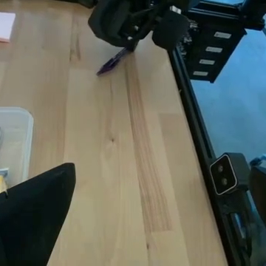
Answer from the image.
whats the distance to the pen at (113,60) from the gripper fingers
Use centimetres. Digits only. 35.5
